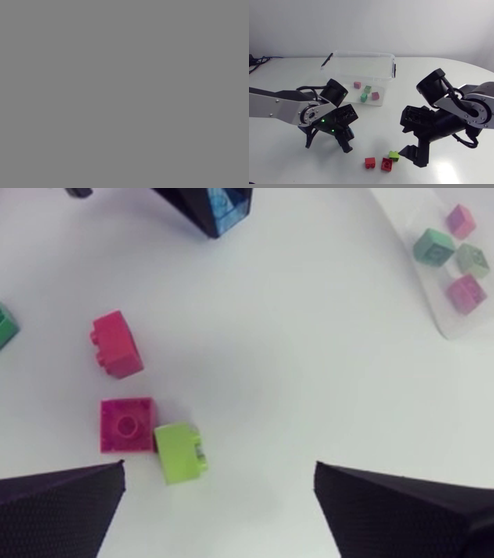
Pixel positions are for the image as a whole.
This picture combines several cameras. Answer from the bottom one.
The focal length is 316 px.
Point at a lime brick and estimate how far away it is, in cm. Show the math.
Position in the image: (178, 450)
Edges: (175, 424), (187, 481)
Span in the image = √((187 - 175)² + (481 - 424)²) = 58 px
Physical span ≈ 3.1 cm
Depth = focal length · physical span / span in the image = 316 · 3.1 / 58 = 16.9 cm
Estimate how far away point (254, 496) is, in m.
0.19
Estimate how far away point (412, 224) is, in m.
0.23
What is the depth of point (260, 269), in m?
0.23
